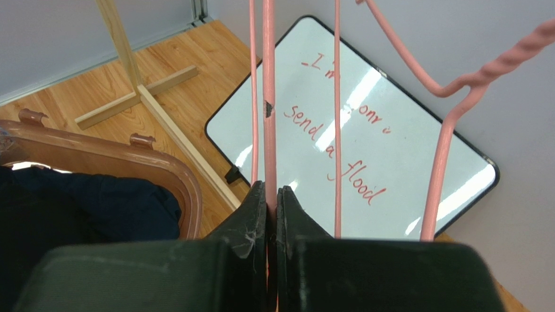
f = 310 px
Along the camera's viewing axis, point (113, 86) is 666 millimetres out.
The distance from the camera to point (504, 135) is 411 millimetres.
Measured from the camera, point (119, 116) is 628 millimetres away.
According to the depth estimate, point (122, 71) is 692 millimetres from the camera.
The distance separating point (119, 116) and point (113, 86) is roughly 88 millimetres.
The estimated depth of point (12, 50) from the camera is 617 millimetres.
